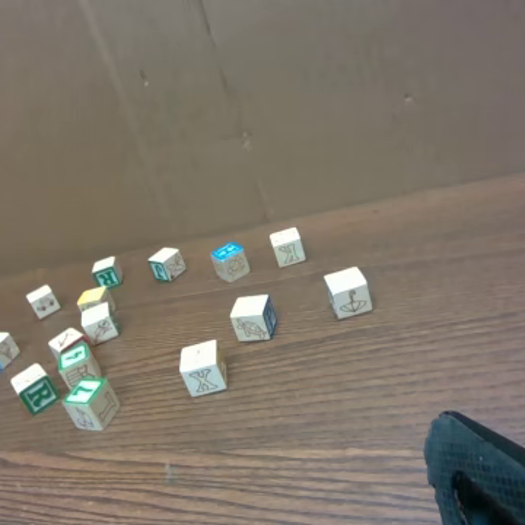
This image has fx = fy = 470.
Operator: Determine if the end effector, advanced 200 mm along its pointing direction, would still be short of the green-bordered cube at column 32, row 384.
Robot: Yes
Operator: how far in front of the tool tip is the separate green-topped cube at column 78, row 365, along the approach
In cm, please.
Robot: 28.0 cm
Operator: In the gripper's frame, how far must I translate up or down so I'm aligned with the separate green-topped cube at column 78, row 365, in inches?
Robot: Down 7.7 in
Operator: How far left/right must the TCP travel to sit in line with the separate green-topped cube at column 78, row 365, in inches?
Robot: Left 4.5 in
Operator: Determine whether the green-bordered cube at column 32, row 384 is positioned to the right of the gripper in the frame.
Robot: No
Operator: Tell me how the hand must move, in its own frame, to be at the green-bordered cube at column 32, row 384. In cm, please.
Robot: Left 15.4 cm, then down 20.7 cm, then forward 26.8 cm
